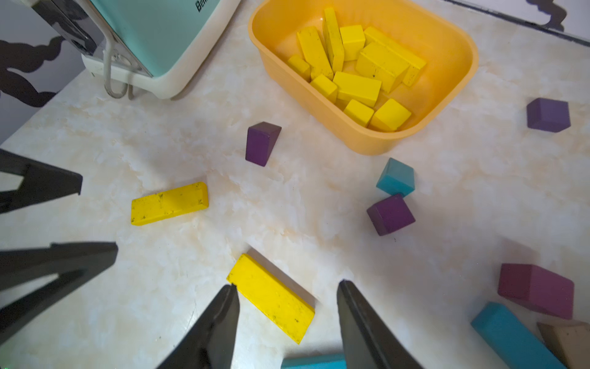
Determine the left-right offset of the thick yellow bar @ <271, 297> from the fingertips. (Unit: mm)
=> Left 17 mm
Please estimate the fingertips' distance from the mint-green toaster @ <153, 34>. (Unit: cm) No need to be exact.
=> 31 cm
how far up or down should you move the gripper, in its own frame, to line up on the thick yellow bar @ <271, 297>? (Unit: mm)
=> Down 101 mm
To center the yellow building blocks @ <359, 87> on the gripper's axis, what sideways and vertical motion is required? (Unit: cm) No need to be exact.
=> Right 9 cm and up 7 cm
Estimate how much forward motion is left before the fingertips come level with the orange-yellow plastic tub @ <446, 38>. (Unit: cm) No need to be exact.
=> 21 cm
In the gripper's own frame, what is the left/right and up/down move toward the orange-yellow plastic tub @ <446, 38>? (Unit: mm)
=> Right 177 mm and up 114 mm
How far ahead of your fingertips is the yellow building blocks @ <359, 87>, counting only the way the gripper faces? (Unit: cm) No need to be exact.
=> 23 cm
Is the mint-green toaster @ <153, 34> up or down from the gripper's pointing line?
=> Up
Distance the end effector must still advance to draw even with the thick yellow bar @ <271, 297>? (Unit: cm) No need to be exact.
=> 7 cm
